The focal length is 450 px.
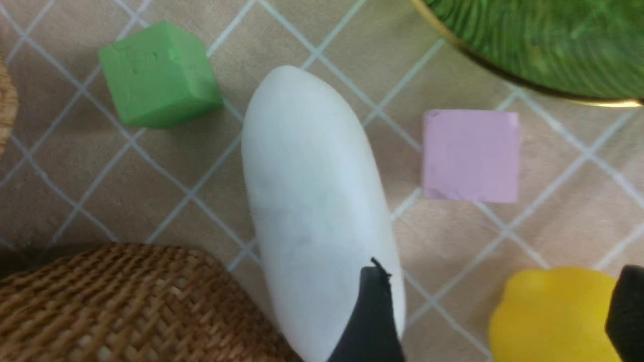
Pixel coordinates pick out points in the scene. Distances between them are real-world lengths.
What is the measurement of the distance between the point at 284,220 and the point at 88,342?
0.246 feet

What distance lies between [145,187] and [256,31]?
0.328 ft

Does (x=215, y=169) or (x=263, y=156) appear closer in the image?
(x=263, y=156)

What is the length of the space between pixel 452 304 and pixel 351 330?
0.489ft

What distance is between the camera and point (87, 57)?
243 millimetres

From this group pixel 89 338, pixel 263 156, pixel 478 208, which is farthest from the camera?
pixel 478 208

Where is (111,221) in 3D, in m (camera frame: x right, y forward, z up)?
(-0.115, 0.245, -0.019)

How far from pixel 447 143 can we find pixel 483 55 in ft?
0.128

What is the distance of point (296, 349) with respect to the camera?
179mm

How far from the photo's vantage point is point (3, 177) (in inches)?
10.06

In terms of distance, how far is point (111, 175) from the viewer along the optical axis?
9.59 inches

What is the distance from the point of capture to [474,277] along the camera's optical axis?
21.5 centimetres

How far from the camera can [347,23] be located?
220 mm

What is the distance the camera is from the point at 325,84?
18.6 cm

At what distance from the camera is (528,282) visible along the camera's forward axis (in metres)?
0.180

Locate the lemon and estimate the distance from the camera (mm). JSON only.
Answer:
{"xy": [548, 317], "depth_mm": 161}

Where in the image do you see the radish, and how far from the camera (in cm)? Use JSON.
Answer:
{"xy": [312, 201], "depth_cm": 16.7}

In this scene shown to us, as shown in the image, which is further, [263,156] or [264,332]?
[264,332]

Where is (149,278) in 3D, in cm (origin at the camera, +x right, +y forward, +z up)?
(-7.5, 19.5, -3.9)
